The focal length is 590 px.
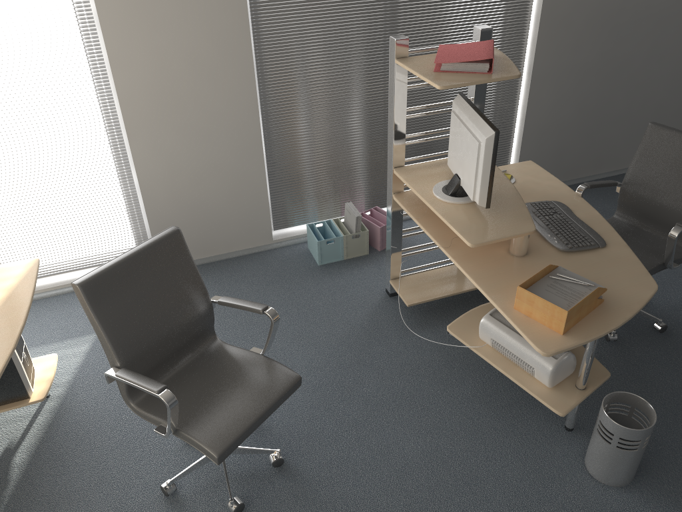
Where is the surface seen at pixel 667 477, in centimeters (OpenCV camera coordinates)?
(143, 97, 259)

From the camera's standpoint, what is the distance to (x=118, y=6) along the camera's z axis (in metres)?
3.12

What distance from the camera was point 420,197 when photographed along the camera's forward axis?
2936mm

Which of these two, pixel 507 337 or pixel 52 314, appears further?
pixel 52 314

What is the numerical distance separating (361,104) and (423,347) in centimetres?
170

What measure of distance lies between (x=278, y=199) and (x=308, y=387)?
5.01ft

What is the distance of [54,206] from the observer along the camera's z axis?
361cm

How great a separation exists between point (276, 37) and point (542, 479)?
2.79m

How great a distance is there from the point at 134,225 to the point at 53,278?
0.65m

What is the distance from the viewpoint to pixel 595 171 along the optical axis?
4.96 m

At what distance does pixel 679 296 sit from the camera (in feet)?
11.9

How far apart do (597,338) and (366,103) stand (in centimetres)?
232

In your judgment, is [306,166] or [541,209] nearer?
[541,209]

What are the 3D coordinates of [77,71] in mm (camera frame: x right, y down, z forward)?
(-1457, -1022, 3268)

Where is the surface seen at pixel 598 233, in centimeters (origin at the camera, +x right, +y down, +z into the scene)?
(126, -11, 290)

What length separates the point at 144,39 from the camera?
10.7 ft

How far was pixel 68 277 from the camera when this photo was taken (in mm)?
3904

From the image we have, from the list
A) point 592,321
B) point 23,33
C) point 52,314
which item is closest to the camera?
point 592,321

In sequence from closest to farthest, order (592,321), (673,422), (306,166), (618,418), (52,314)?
1. (592,321)
2. (618,418)
3. (673,422)
4. (52,314)
5. (306,166)

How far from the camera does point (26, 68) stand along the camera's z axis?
10.4 ft

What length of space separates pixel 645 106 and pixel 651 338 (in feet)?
7.61

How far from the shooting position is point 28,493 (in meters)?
2.61

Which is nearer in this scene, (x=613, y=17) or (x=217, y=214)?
(x=217, y=214)
